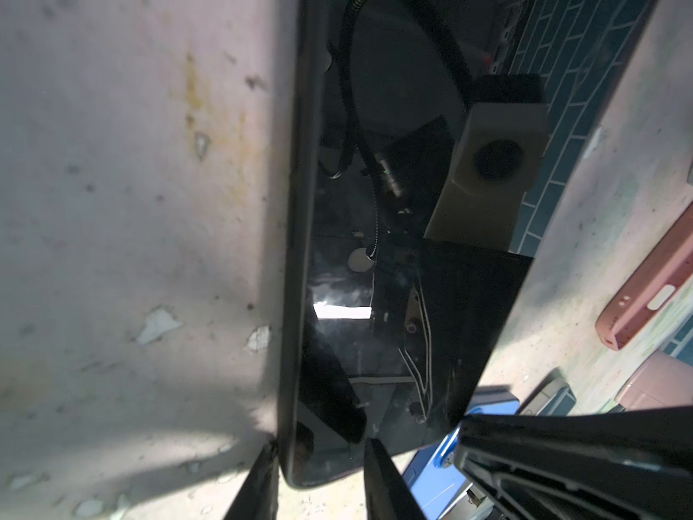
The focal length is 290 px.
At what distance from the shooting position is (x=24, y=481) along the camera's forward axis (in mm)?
51

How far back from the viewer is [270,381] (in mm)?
77

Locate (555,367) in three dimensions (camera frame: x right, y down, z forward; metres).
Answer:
(0.147, 0.072, 0.216)

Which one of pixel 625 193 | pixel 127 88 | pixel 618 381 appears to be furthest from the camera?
pixel 618 381

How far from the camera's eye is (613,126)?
11.9 centimetres

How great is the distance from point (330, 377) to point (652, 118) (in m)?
0.158

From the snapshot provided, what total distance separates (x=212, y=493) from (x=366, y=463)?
4.9cm

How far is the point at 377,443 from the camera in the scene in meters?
0.085

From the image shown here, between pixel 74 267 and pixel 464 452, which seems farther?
pixel 464 452

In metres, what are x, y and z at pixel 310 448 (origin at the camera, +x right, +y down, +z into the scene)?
(-0.011, 0.055, 0.086)

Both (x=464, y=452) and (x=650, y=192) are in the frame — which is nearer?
(x=464, y=452)

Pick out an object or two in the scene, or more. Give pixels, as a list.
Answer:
- glossy black screen [365, 293]

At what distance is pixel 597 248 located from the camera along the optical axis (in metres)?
0.161

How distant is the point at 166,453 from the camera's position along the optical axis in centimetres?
6.7

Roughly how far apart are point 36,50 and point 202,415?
0.231 ft

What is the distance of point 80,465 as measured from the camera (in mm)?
56

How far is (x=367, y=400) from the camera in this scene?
90 millimetres

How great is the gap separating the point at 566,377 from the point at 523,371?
0.318ft
